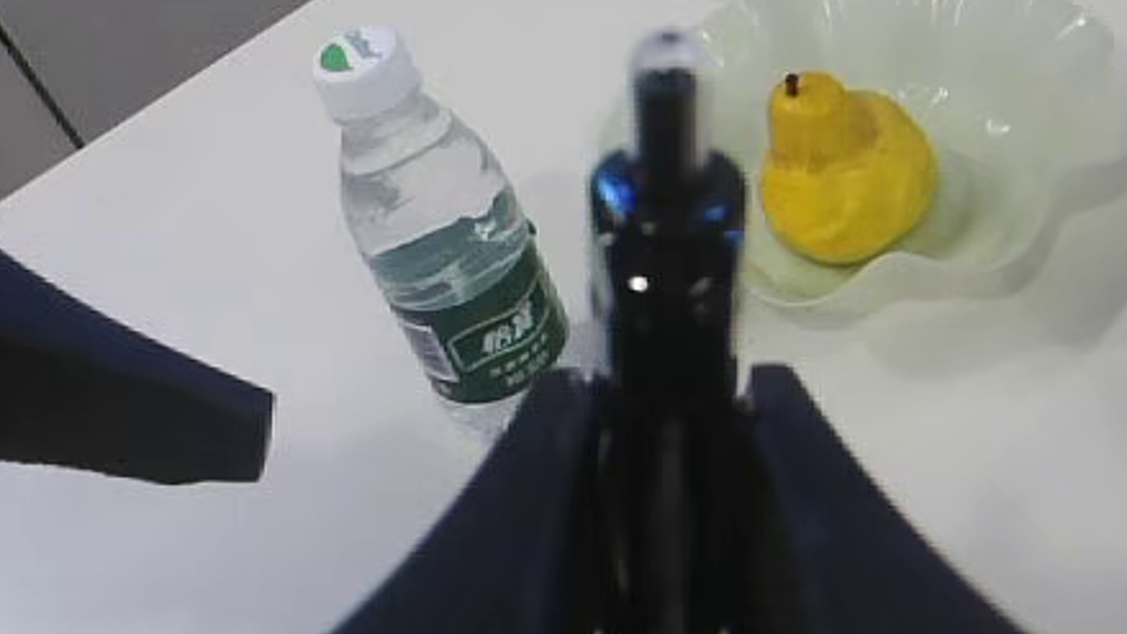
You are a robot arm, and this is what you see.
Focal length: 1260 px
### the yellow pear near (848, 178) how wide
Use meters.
0.071 m

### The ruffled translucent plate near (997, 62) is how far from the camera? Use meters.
0.576 m

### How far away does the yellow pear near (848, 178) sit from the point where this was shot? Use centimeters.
50.1 cm

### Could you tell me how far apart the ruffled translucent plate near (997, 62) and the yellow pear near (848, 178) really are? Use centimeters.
12.0 cm

